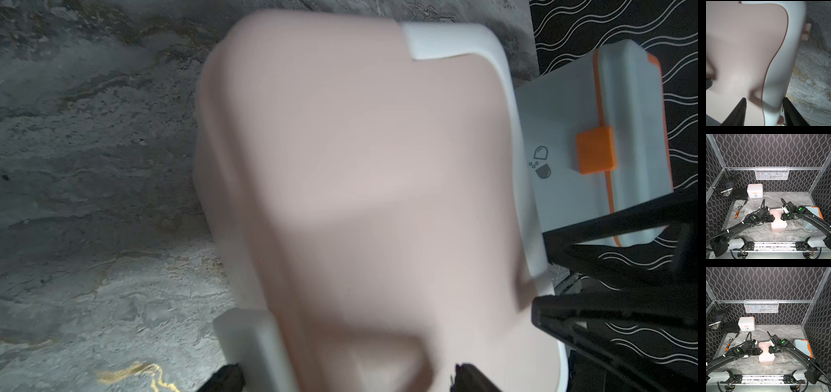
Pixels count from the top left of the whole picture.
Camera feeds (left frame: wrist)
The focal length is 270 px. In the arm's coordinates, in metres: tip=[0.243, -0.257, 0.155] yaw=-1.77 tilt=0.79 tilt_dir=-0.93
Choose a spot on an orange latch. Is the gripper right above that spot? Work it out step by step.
Orange latch: pixel (597, 151)
Going straight down, the gripper lands at: (350, 382)
Gap right in the image ≈ 0.339 m
Gap up in the image ≈ 0.149 m
Image right, in the arm's axes = (cos(yaw), sin(yaw)) = (cos(-1.77), sin(-1.77)) = (-0.198, -0.980)
Image up, in the arm's axes = (-sin(yaw), cos(yaw)) = (0.980, -0.198)
Move = gap right × image right + gap up × image up = 0.339 × (-0.198, -0.980) + 0.149 × (0.980, -0.198) = (0.079, -0.362) m
New position = tip + move = (0.243, -0.257) + (0.079, -0.362) = (0.322, -0.619) m
Distance to move = √(0.079² + (-0.362)²) = 0.371 m
Lined up (within 0.02 m)? 0.371 ≥ 0.02, so no
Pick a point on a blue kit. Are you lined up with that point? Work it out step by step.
Blue kit: pixel (564, 125)
Going straight down, the gripper lands at: (350, 382)
Gap right in the image ≈ 0.340 m
Gap up in the image ≈ 0.189 m
Image right, in the arm's axes = (cos(yaw), sin(yaw)) = (cos(-1.77), sin(-1.77)) = (-0.198, -0.980)
Image up, in the arm's axes = (-sin(yaw), cos(yaw)) = (0.980, -0.198)
Move = gap right × image right + gap up × image up = 0.340 × (-0.198, -0.980) + 0.189 × (0.980, -0.198) = (0.118, -0.371) m
New position = tip + move = (0.243, -0.257) + (0.118, -0.371) = (0.361, -0.628) m
Distance to move = √(0.118² + (-0.371)²) = 0.389 m
Lined up (within 0.02 m)? 0.389 ≥ 0.02, so no
